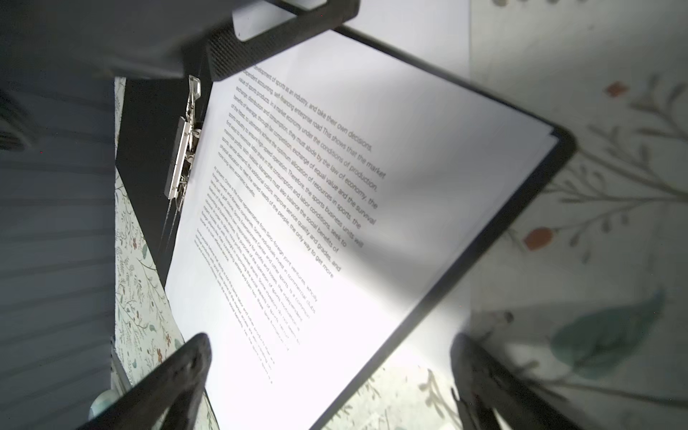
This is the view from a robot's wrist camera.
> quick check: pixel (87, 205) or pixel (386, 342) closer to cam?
pixel (386, 342)
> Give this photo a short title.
Clipboard on a floral-patterned surface
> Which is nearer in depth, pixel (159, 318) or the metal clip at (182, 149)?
the metal clip at (182, 149)
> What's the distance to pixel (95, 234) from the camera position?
473 millimetres
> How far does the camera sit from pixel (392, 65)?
108 millimetres
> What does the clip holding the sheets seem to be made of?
Shiny metal
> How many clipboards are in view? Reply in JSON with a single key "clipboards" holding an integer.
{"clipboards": 1}
